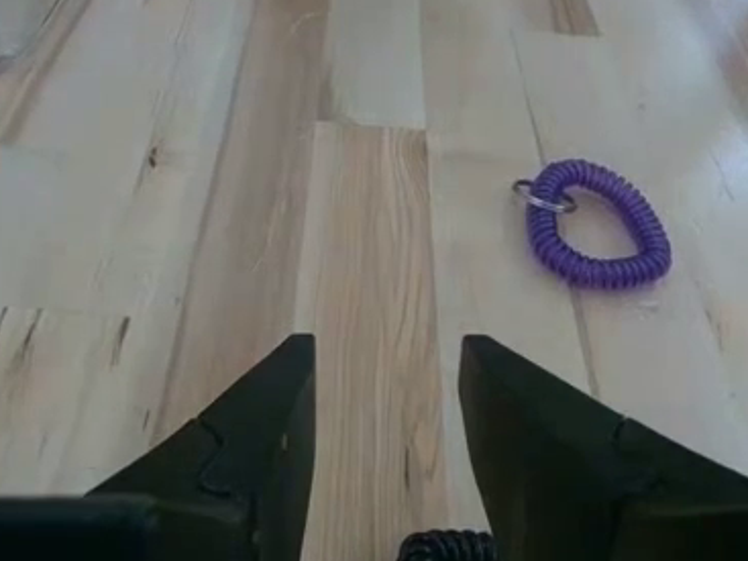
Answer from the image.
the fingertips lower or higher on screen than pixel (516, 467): higher
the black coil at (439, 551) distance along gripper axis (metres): 0.020
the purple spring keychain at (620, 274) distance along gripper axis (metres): 0.098
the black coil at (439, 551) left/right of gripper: right
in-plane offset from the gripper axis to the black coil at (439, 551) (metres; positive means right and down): (0.014, 0.058)
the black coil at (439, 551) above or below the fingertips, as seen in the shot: below
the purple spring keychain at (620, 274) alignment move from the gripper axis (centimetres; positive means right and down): (8.1, 2.2)
